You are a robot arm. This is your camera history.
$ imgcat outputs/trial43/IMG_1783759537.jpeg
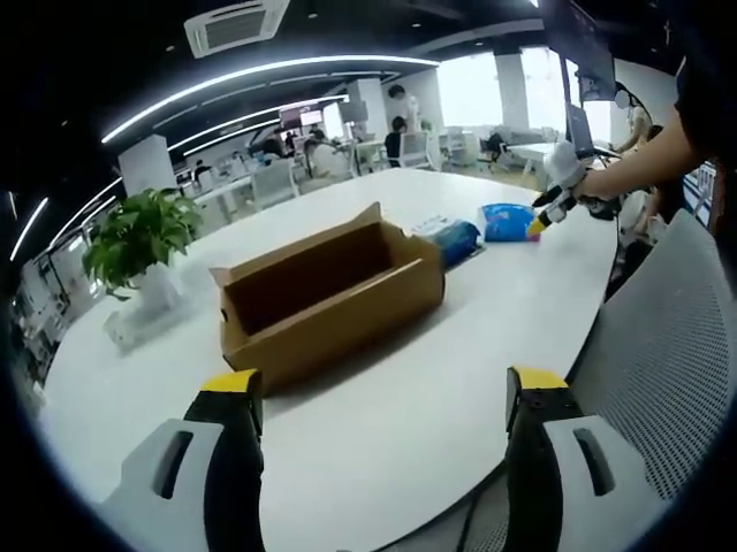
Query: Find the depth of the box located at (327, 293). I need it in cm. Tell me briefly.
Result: The box located at (327, 293) sits about 40.7 centimeters away.
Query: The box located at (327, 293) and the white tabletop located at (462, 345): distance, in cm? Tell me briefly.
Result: 23.5 centimeters or so.
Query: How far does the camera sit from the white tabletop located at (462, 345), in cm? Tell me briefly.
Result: 27.9 centimeters or so.
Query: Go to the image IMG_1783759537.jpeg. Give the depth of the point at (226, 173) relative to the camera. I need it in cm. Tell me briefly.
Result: Its depth is about 458.5 centimeters.
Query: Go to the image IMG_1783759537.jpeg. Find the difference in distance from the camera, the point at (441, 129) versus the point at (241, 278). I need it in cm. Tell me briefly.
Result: Something like 435.9 centimeters.
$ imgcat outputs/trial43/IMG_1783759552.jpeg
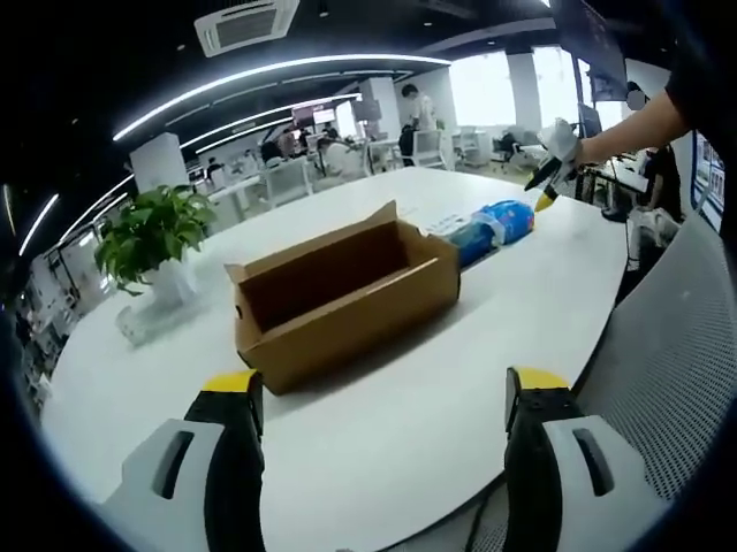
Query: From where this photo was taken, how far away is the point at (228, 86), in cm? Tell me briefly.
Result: Estimated at 301.9 centimeters.
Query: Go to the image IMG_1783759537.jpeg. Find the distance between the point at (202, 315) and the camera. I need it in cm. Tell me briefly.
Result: Looks like 41.1 centimeters.
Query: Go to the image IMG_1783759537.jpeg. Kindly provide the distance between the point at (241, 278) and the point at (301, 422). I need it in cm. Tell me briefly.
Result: About 22.2 centimeters apart.
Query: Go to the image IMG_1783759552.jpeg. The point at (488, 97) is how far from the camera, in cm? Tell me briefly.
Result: The point at (488, 97) sits about 398.9 centimeters away.
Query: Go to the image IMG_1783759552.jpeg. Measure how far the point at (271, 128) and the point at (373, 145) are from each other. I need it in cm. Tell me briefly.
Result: Approximately 335.7 centimeters.
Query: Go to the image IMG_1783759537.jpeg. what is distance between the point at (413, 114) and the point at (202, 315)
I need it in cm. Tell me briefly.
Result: Somewhere around 360.1 centimeters.
